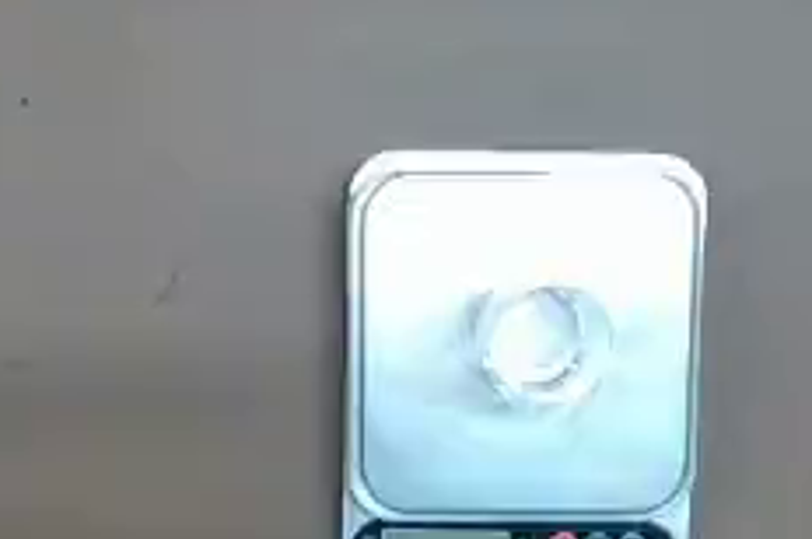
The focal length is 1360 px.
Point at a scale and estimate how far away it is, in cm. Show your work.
Location: (523, 285)
Endpoints: (348, 389), (695, 394)
Size in pixels = √((695 - 348)² + (394 - 389)²) = 347 px
True size ≈ 14.2 cm
Distance = focal length × true size / size in pixels = 1360 × 14.2 / 347 = 55.7 cm
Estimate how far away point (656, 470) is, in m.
0.559
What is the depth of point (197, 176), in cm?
57.8
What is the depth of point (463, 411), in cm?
55.7
